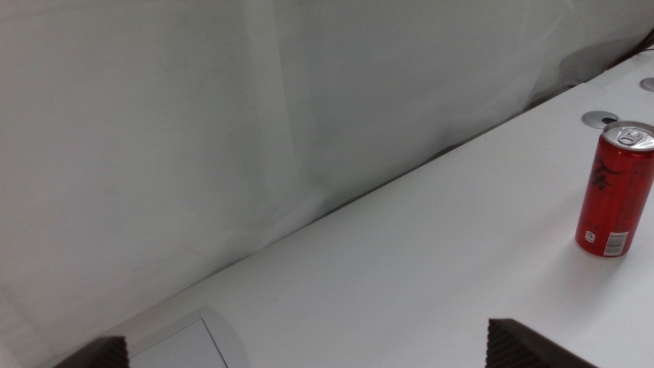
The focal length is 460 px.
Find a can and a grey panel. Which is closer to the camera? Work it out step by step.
Can: at (616, 189), depth ≈ 42.9 cm
Grey panel: at (184, 347), depth ≈ 48.7 cm
Depths: 42.9 < 48.7
Closer to the camera: can
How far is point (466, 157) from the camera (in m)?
0.613
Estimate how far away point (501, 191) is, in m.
0.561
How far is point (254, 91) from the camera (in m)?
0.446
